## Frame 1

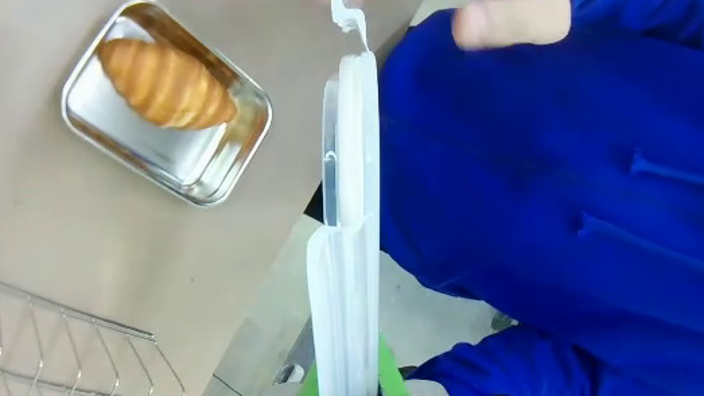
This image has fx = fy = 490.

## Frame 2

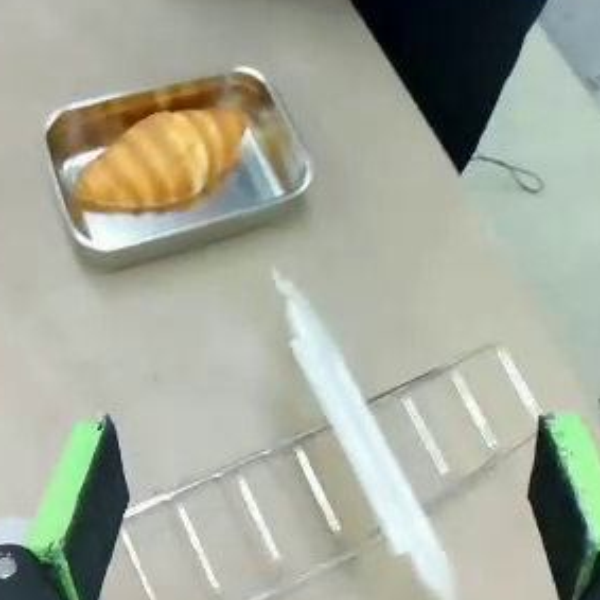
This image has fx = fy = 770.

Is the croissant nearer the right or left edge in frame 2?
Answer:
Left.
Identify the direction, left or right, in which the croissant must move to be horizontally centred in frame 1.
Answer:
Right.
